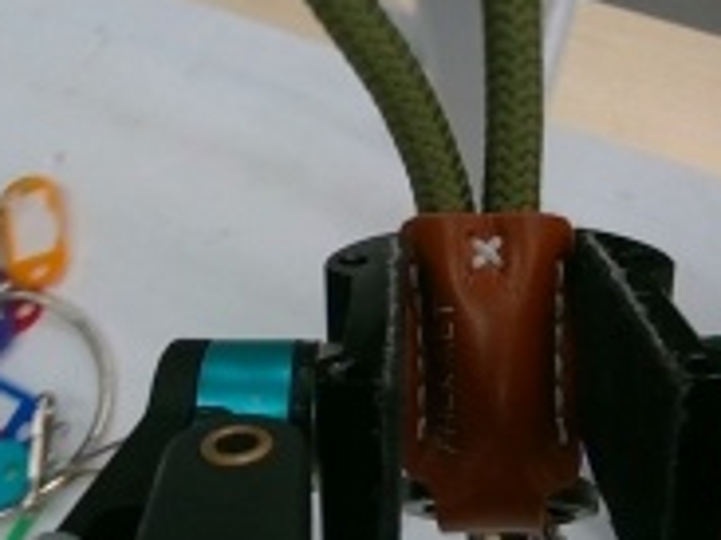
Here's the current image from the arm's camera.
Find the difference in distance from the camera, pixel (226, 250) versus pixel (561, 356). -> 0.208 m
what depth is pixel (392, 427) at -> 0.076 m
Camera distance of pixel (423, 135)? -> 0.108 m
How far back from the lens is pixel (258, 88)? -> 0.343 m
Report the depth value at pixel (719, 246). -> 0.273 m
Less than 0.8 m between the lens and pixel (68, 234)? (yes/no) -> Yes
